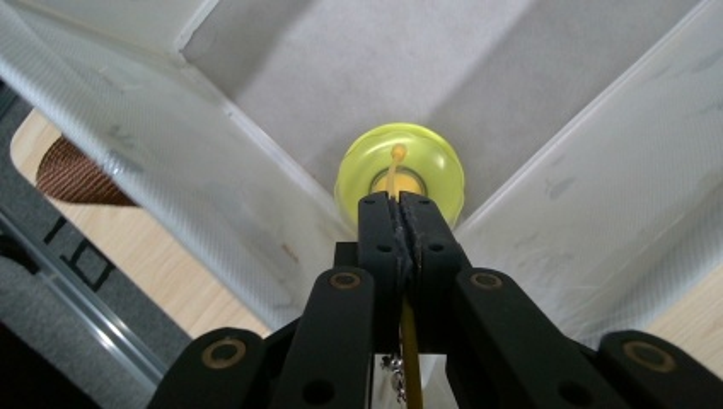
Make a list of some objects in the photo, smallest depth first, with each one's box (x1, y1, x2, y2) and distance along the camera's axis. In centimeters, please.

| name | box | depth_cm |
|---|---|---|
| brown woven object | [36, 136, 135, 206] | 12.8 |
| white plastic box | [0, 0, 723, 344] | 24.5 |

